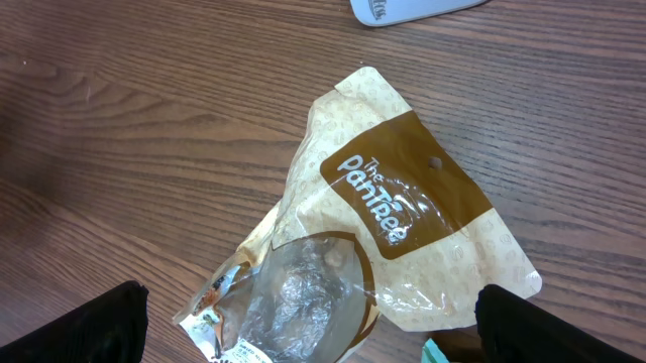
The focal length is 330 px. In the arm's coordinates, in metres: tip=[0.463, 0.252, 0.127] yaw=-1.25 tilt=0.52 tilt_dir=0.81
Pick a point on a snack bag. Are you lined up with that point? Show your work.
Snack bag: at (382, 240)
Where the gripper would land: (362, 249)
Offset right in the image ≈ 0.010 m
Offset up in the image ≈ 0.005 m
Image right, in the arm's axes = (cos(yaw), sin(yaw)) = (cos(-1.25), sin(-1.25)) = (0.315, -0.949)
Image up, in the arm's axes = (-sin(yaw), cos(yaw)) = (0.949, 0.315)
Move = offset right * image right + offset up * image up = 0.010 * (0.315, -0.949) + 0.005 * (0.949, 0.315) = (0.008, -0.008) m
Goal = tip + move = (0.463, 0.252) + (0.008, -0.008) = (0.471, 0.244) m
Distance to move = sqrt(0.008^2 + (-0.008)^2) = 0.011 m
Lined up (within 0.02 m)? 0.011 < 0.02, so yes
